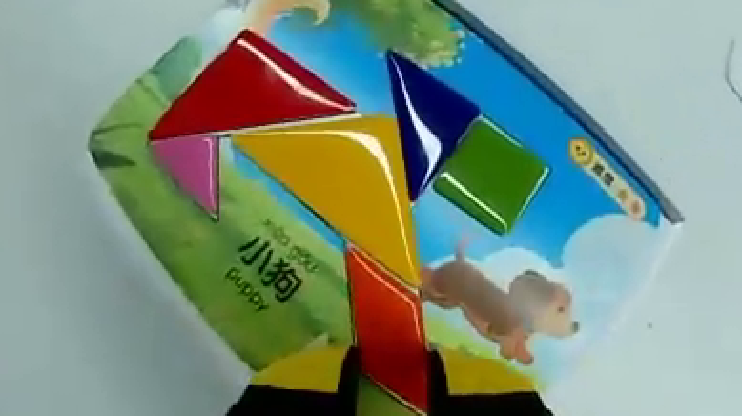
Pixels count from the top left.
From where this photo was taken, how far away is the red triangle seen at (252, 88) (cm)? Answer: 14.0 centimetres
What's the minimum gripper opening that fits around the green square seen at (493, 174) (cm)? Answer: 3.1 centimetres
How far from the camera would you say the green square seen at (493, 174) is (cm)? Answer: 13.4 centimetres
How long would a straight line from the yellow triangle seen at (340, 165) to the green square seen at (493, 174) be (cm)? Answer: 5.2 centimetres
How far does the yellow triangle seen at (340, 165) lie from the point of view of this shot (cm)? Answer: 13.2 centimetres
